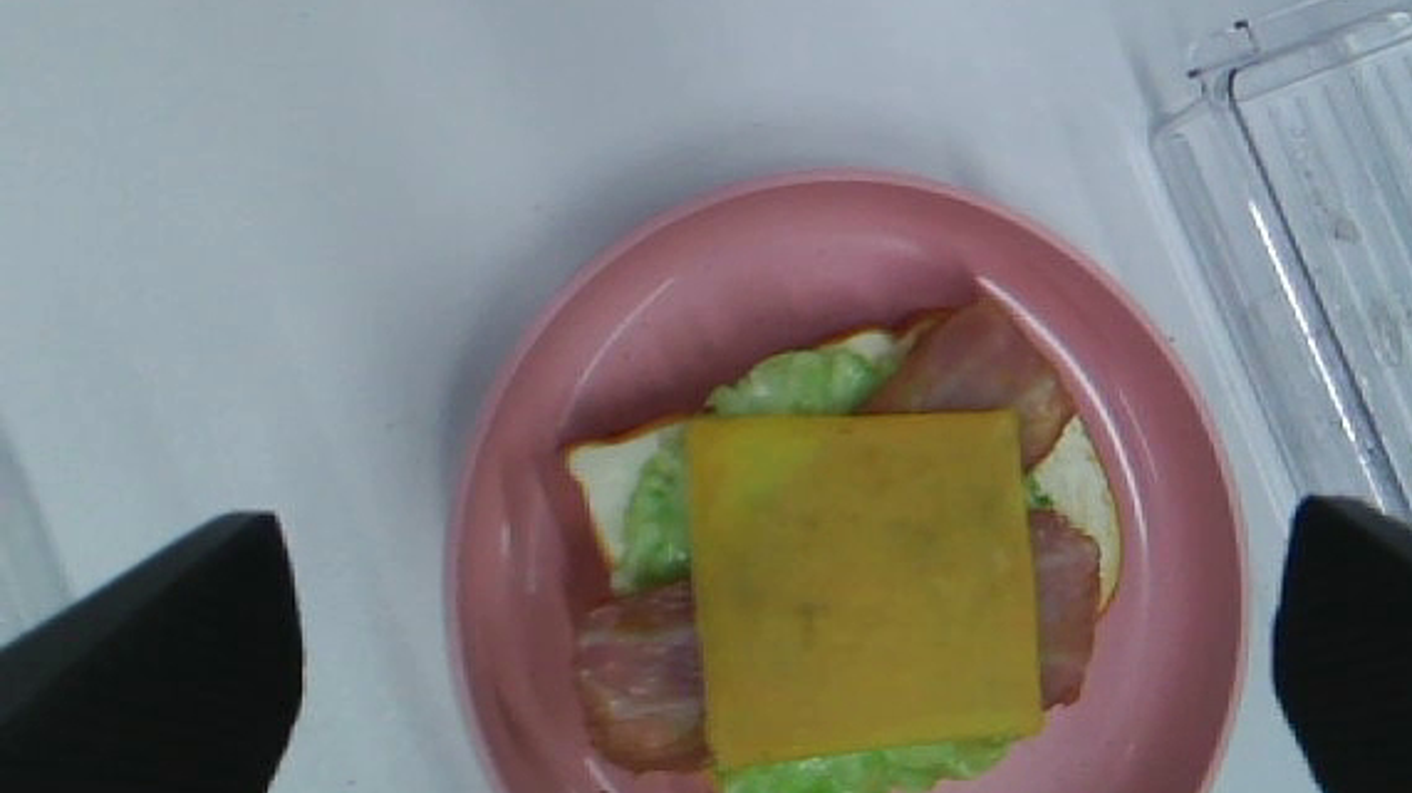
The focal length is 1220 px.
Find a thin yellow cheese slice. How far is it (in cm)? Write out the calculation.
Position in the image: (860, 541)
Edges: (697, 595), (1030, 566)
Size in the image = √((1030 − 697)² + (595 − 566)²) = 334 px
Physical size ≈ 8.3 cm
Distance from the camera = focal length × physical size ÷ size in the image = 1220 × 8.3 ÷ 334 = 30.3 cm
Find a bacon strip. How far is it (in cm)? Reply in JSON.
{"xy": [972, 363], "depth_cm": 31.8}
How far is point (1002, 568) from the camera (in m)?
0.302
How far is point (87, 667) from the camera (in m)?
0.088
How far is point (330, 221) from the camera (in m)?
0.320
